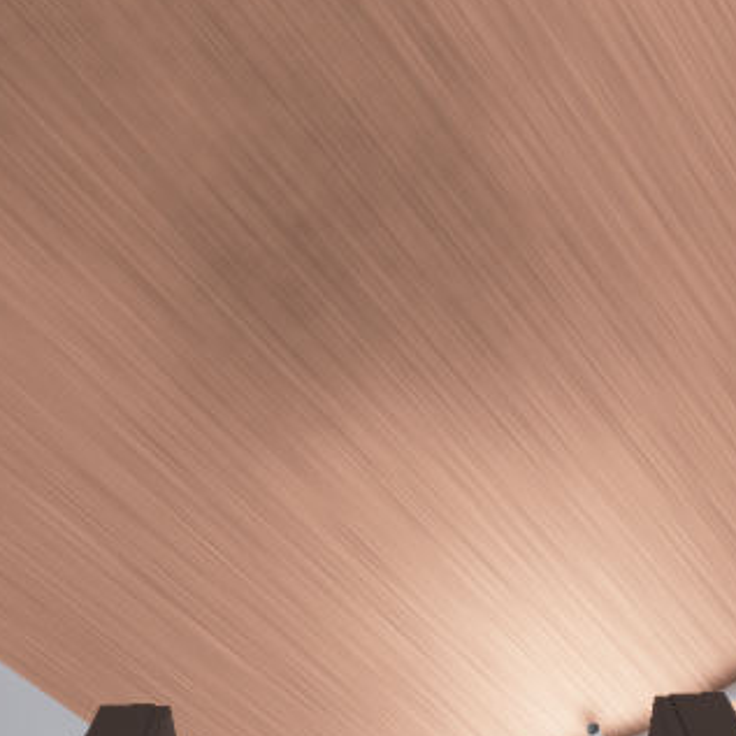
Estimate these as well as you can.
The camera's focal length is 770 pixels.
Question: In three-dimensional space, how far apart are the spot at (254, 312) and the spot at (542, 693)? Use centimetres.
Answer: 12.8

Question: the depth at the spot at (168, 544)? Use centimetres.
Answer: 18.5

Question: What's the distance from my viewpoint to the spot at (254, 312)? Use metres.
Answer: 0.162

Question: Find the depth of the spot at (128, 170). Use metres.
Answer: 0.152

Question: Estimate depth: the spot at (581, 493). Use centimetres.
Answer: 17.8

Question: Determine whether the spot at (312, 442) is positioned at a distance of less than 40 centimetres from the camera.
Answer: yes

